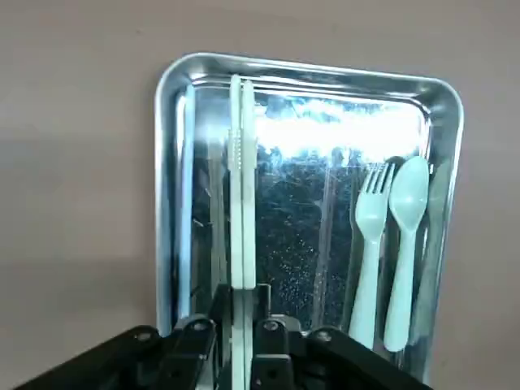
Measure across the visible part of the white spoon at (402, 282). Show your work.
Real size ≈ 14.6 cm
Opposite edges: (397, 351), (411, 158)
Size in pixels = sqrt((411 - 397)^2 + (351 - 158)^2) = 194 px
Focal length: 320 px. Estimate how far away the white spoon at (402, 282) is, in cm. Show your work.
Distance from the camera = focal length * real size / size in pixels = 320 * 14.6 / 194 = 24.1 cm
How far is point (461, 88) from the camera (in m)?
0.234
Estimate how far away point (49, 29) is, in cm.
17.2
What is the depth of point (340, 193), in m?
0.221
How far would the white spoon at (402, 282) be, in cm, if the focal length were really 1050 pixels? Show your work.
Distance from the camera = focal length * real size / size in pixels = 1050 * 14.6 / 194 = 79.0 cm
